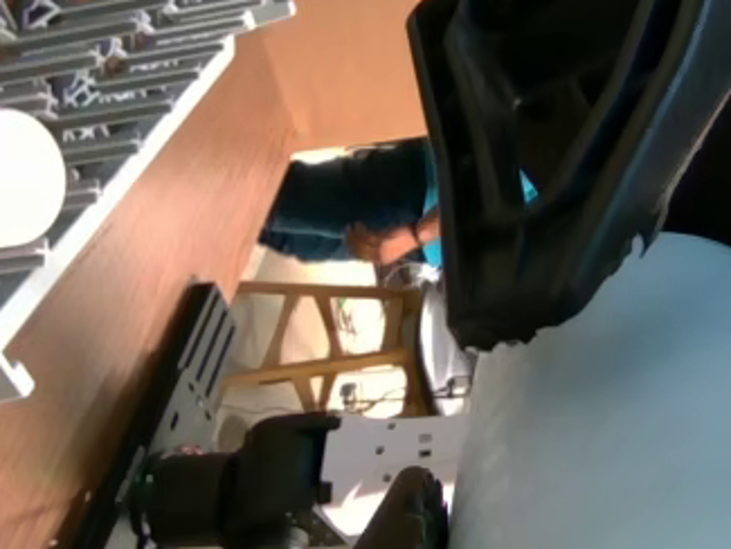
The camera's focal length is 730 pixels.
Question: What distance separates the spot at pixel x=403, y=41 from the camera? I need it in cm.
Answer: It's about 86.1 cm away.

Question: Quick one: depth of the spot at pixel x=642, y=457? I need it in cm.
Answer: That's 6.5 cm.

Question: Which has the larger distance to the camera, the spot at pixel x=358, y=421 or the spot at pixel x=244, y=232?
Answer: The more distant is the spot at pixel x=244, y=232.

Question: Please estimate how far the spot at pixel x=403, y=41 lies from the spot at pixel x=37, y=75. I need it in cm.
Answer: Looks like 50.3 cm.

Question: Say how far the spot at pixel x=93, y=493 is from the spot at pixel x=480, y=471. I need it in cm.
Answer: The distance is about 48.8 cm.

